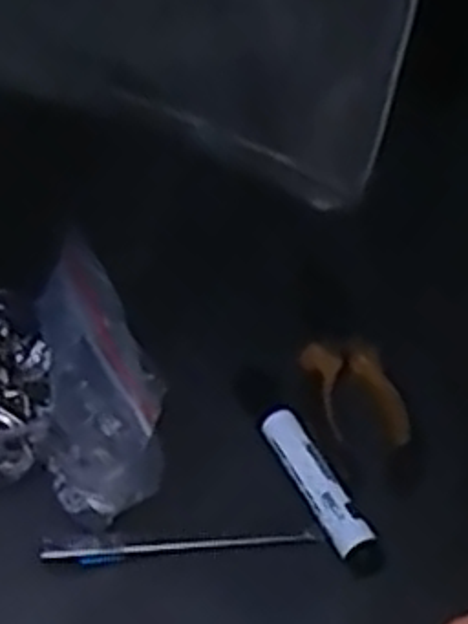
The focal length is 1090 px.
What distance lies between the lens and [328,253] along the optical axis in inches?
25.39

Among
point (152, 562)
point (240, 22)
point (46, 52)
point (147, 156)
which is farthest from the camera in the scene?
point (147, 156)

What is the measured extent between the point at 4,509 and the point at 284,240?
0.229m

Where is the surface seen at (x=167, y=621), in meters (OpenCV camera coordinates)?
(-0.029, 0.131, 0.455)

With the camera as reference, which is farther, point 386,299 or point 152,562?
point 386,299

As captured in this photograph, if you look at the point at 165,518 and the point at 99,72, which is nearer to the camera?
the point at 99,72

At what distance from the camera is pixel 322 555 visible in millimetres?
480

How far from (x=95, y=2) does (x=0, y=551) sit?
10.06 inches

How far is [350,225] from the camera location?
67.7 centimetres

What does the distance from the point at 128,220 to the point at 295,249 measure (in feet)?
0.316

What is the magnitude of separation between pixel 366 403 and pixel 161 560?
13.3 cm

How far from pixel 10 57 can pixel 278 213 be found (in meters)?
0.322

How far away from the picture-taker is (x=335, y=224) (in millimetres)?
661

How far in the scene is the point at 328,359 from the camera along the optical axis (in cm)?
55.1

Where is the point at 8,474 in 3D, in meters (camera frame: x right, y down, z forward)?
(-0.103, 0.074, 0.494)

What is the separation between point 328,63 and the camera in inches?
10.21

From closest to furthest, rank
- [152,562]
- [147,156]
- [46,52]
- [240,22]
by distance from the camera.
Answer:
[240,22] → [46,52] → [152,562] → [147,156]

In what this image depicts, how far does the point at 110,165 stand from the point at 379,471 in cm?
25.0

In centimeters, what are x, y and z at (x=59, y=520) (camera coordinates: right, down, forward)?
(-7.8, 9.3, 48.3)

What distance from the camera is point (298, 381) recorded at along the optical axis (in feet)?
1.778

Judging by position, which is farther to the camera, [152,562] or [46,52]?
[152,562]

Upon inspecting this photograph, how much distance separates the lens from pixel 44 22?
313mm

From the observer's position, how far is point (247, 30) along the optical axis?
277 millimetres
